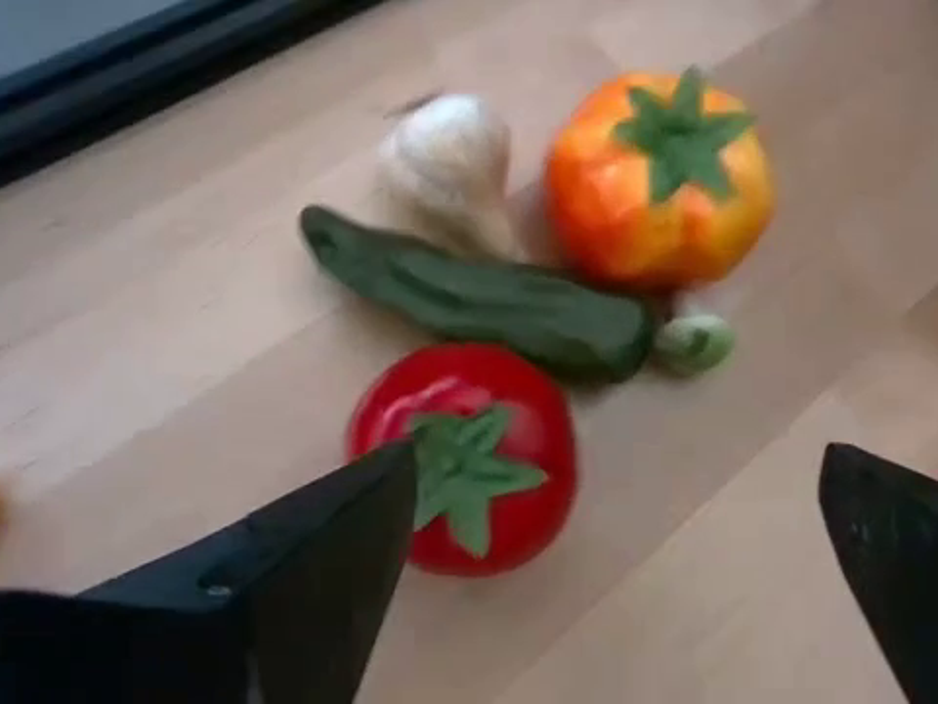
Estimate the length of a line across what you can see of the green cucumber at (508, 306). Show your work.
Physical span ≈ 12.1 cm
Endpoints: (305, 239), (649, 354)
Apparent span = sqrt((649 - 305)^2 + (354 - 239)^2) = 363 px
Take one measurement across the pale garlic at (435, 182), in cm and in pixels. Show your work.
Physical span ≈ 3.9 cm
Endpoints: (394, 188), (506, 174)
Apparent span = sqrt((506 - 394)^2 + (188 - 174)^2) = 113 px
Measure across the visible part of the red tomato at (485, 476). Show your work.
Physical span ≈ 6.7 cm
Endpoints: (414, 352), (532, 557)
Apparent span = sqrt((532 - 414)^2 + (557 - 352)^2) = 237 px
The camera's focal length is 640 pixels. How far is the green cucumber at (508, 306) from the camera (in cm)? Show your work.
Distance = focal length * physical span / apparent span = 640 * 12.1 / 363 = 21.3 cm
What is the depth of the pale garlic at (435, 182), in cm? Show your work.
Distance = focal length * physical span / apparent span = 640 * 3.9 / 113 = 22.1 cm
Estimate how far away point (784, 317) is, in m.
0.267
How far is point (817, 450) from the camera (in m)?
0.256
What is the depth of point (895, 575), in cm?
7.6
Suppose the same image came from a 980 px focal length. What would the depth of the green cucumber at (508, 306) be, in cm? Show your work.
Distance = focal length * physical span / apparent span = 980 * 12.1 / 363 = 32.7 cm
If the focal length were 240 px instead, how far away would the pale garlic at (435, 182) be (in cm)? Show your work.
Distance = focal length * physical span / apparent span = 240 * 3.9 / 113 = 8.3 cm
